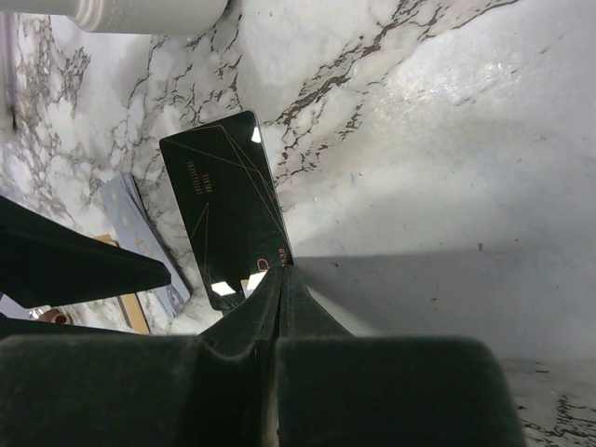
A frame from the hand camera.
Question: Estimate the distance between the camera and the spot at pixel (129, 239). Tell me briefly.
Answer: Close to 26.2 centimeters.

Question: Range to the spot at pixel (507, 266)? Answer in a sentence.
Answer: It's roughly 9.4 centimeters from the lens.

Question: how far away is the spot at pixel (506, 58) from the camera in this shot
Tell me briefly.
Answer: Close to 7.9 centimeters.

Question: Is the spot at pixel (575, 72) located more distant from the camera compared to the spot at pixel (328, 141)?
Answer: no

Question: between the spot at pixel (331, 289) and the spot at pixel (121, 40) which is further from camera
Answer in a sentence.
Answer: My answer is the spot at pixel (121, 40).

Question: How far from the spot at pixel (328, 141) is the spot at pixel (331, 289)? Tell me briefly.
Answer: Estimated: 5.6 centimeters.

